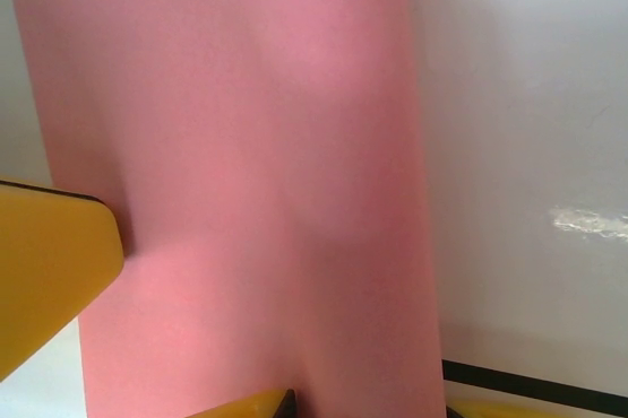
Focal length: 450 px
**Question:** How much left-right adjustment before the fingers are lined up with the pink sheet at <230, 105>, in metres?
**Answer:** Probably 0.023 metres to the left.

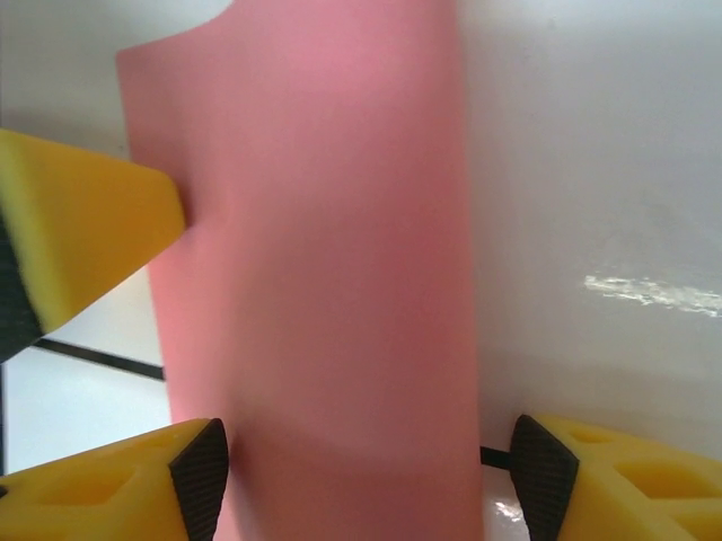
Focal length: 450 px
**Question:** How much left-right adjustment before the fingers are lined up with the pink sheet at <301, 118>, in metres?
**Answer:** Probably 0.015 metres to the left.

